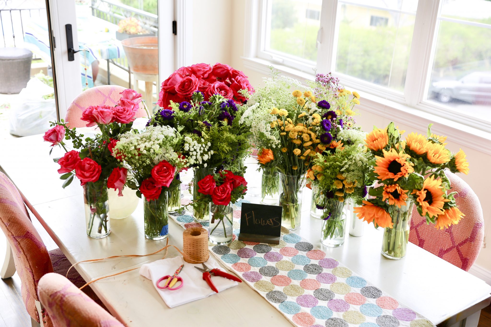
> width of the bouquet of red roses at (96,157)?
A) 16 cm
B) 8 cm
C) 62 cm
D) 32 cm
D
> Measure the bouquet of red roses at (96,157) for me, longest side.
A) 53 cm
B) 25 cm
A
> 27 cm wide hole, the white plastic bag pass or not
A) No
B) Yes
A
> Set the gripper width for the sunflower bouquet at (409,184): how wide is it?
A) 30 cm
B) 48 cm
A
